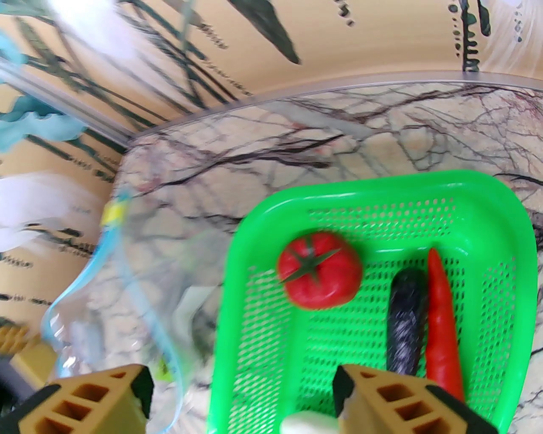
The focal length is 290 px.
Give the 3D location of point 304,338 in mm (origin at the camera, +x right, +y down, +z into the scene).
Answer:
(65, 130, 288)

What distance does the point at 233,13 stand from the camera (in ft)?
0.981

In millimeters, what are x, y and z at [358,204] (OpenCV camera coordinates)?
(90, -13, 214)

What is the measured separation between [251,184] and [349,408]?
1.136 ft

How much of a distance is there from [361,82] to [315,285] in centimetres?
29.3

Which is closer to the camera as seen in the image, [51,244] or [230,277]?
[230,277]

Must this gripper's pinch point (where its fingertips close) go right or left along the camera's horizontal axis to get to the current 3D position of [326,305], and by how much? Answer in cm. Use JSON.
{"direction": "right", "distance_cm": 6.9}

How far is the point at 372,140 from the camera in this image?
1.022 ft

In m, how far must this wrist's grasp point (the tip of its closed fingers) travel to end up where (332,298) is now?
0.157

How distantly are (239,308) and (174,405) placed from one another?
25.5 centimetres

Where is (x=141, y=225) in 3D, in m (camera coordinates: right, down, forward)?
(-0.199, 0.011, 0.523)

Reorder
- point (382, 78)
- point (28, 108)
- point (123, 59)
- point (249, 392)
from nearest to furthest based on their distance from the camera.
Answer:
point (249, 392) → point (382, 78) → point (123, 59) → point (28, 108)

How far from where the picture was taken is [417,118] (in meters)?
0.282

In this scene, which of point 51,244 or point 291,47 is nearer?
point 291,47

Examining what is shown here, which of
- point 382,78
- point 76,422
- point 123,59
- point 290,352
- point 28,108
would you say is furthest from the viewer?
point 28,108

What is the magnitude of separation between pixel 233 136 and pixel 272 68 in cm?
13.0

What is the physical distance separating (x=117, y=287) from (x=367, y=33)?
0.606 metres

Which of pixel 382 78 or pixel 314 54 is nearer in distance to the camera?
pixel 382 78

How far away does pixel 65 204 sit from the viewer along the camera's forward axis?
0.595 metres

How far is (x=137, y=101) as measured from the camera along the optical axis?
550 millimetres

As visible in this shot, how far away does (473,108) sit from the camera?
0.776 ft

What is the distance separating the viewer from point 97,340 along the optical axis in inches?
19.46

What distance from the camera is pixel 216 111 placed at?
50.9 centimetres

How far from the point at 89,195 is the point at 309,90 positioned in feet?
1.892

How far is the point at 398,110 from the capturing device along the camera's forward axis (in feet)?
0.983

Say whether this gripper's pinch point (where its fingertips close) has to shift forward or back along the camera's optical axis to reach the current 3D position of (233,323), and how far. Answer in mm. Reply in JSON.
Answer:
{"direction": "forward", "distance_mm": 152}

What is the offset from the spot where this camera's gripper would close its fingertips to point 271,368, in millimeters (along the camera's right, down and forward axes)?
(25, 106, 177)
